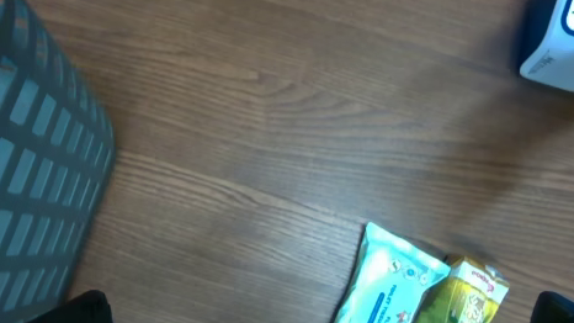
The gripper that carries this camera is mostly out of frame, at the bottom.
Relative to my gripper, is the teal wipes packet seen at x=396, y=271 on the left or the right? Right
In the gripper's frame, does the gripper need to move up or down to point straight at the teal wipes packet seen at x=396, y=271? Down
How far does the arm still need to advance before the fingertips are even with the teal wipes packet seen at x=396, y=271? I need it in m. 0.22 metres
